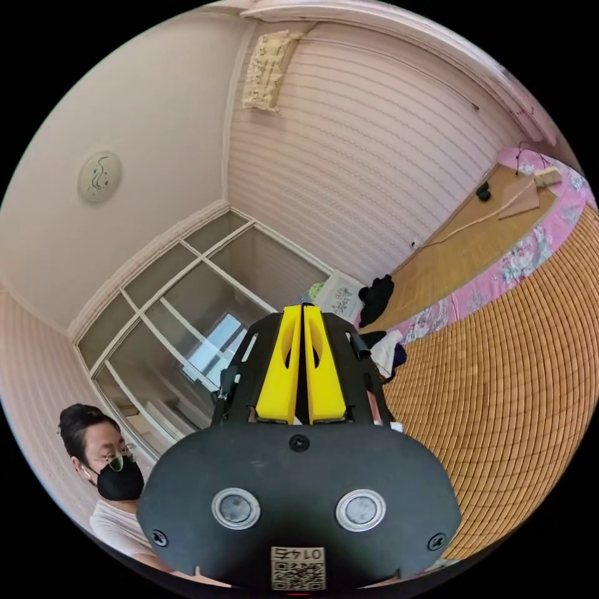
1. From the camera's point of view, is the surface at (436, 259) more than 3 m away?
no
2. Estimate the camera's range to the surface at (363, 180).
approximately 1.30 m
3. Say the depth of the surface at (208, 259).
approximately 1.84 m
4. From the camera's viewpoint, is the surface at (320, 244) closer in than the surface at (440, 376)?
no
